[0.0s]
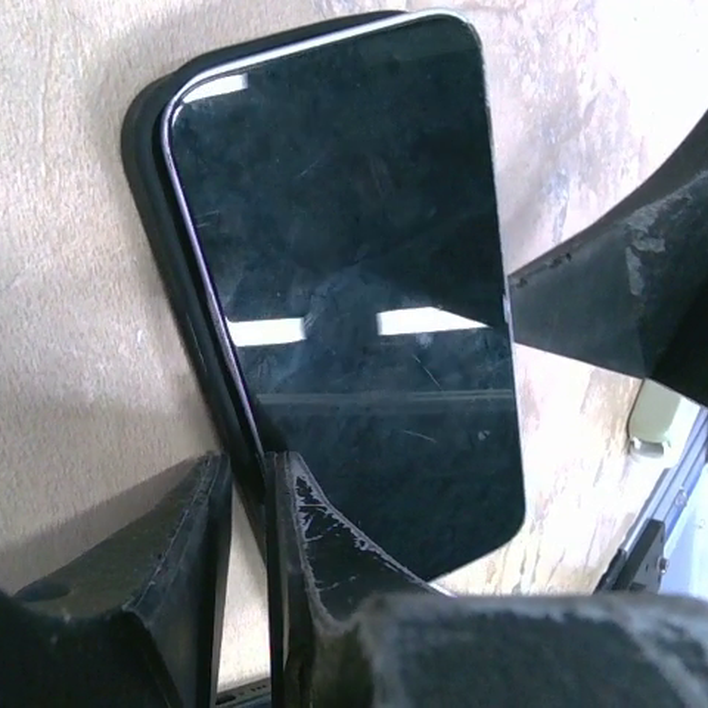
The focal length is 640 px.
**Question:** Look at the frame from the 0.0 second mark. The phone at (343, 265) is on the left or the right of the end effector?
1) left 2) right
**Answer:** 2

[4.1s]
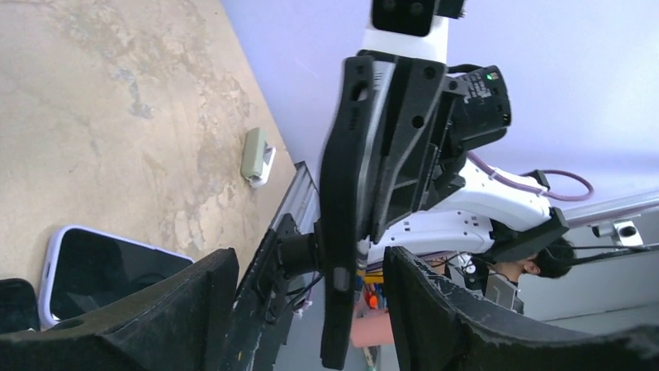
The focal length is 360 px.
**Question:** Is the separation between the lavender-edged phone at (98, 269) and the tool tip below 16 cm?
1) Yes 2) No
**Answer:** 2

